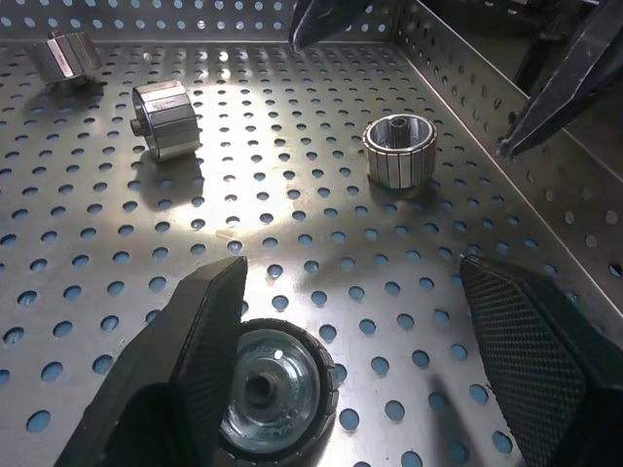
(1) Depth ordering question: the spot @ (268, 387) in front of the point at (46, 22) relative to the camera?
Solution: Yep.
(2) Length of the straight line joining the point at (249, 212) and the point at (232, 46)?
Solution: 18.6 cm.
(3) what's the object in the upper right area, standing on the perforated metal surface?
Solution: a silver, knob-like ribbed metal cylinder
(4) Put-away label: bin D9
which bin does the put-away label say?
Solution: The label says bin D9.
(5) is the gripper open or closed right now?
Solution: The gripper is open, with its two fingers spread well apart.
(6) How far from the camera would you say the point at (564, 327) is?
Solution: 6.6 cm.
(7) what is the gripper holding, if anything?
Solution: It isn't holding anything.
